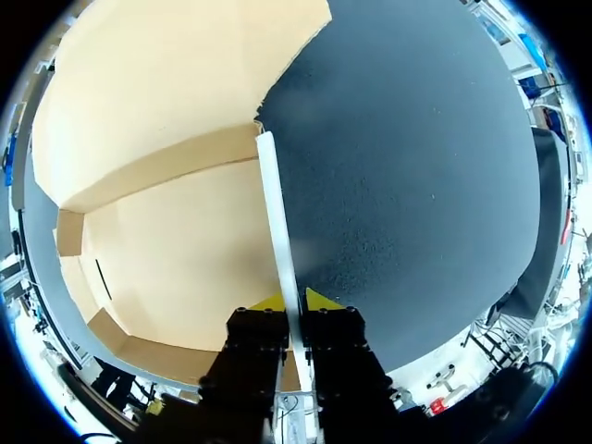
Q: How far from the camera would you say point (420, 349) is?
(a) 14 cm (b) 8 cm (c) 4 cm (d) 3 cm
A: a
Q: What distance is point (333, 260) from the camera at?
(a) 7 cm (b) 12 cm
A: b
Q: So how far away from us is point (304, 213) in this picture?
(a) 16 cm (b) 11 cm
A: b
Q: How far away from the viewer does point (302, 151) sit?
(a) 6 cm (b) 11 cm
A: b
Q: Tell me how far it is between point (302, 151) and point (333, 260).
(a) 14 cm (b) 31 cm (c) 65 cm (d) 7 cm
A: d
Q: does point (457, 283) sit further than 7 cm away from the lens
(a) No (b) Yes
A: b
